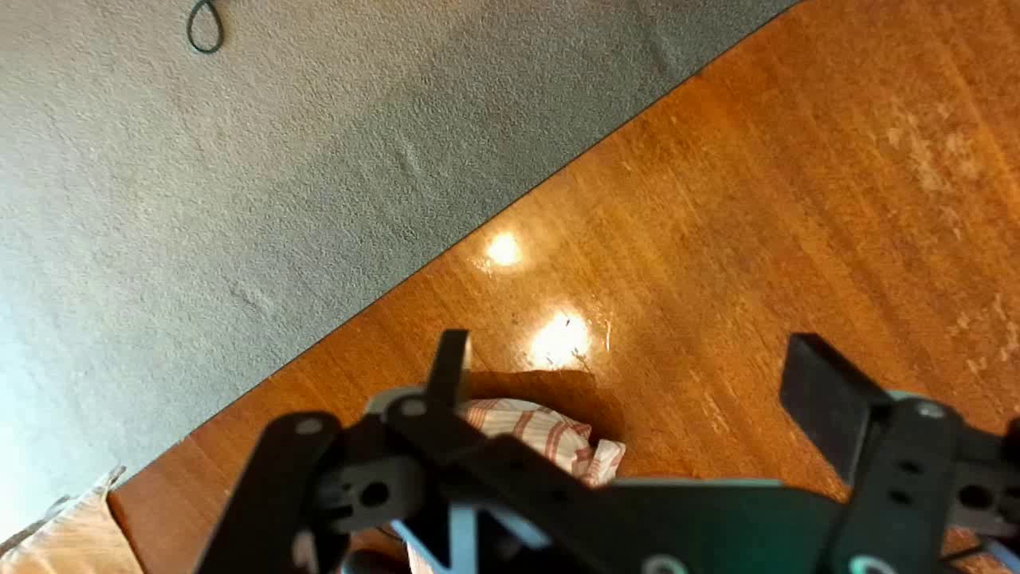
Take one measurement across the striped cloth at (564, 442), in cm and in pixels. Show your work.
Physical size ≈ 12.9 cm
Edges: (478, 400), (616, 468)
Size in the image = √((616 - 478)² + (468 - 400)²) = 154 px
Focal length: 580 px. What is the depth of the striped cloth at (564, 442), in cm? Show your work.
Distance from the camera = focal length · physical size / size in the image = 580 · 12.9 / 154 = 48.6 cm
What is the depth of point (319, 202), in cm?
145.8
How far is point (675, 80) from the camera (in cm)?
120.7
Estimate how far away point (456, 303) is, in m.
0.502
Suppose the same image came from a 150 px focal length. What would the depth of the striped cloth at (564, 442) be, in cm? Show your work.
Distance from the camera = focal length · physical size / size in the image = 150 · 12.9 / 154 = 12.6 cm
